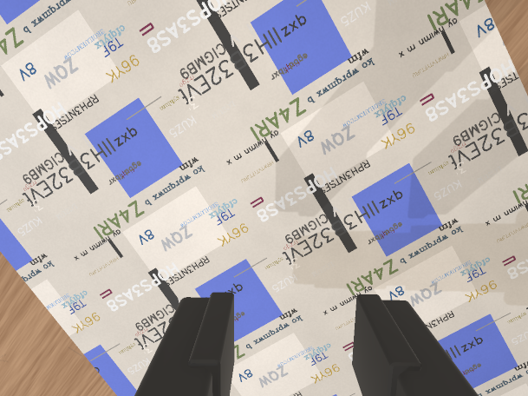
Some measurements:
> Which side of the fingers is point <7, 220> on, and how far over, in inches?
Left: 4.5 inches.
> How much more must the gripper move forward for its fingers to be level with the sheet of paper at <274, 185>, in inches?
2.1 inches.
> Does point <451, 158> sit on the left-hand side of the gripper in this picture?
No.
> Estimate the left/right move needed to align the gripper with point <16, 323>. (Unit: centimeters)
Left: 11.7 centimeters.
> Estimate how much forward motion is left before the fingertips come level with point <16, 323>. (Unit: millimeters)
55 millimeters.
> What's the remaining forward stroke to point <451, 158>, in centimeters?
5.4 centimeters.
